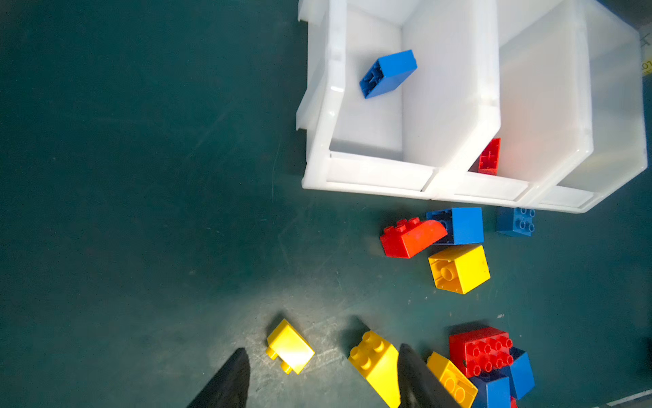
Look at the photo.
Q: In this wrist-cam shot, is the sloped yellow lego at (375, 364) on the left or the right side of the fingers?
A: right
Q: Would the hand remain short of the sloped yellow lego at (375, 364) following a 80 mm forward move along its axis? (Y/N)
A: N
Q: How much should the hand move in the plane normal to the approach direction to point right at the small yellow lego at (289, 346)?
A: left: 2.3 cm, down: 6.7 cm
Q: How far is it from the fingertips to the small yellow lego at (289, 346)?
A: 8.6 cm
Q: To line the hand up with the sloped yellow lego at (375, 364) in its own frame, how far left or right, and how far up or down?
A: right: 4.2 cm, down: 8.7 cm
